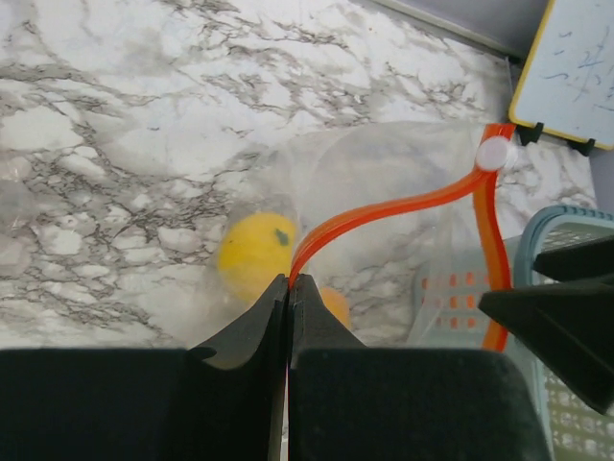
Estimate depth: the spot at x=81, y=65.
By my estimate, the spot at x=81, y=65 is 33.8 centimetres from the camera.
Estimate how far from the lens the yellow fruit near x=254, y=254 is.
Seen from the camera, the yellow fruit near x=254, y=254 lies at a depth of 30.9 centimetres.
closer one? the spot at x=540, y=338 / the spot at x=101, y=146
Weighing the spot at x=540, y=338 against the spot at x=101, y=146 for camera distance, the nearer is the spot at x=540, y=338.
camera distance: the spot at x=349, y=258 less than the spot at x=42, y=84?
Nope
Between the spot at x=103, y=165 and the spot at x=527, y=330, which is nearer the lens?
Of the spot at x=527, y=330 and the spot at x=103, y=165, the shallower in depth is the spot at x=527, y=330.
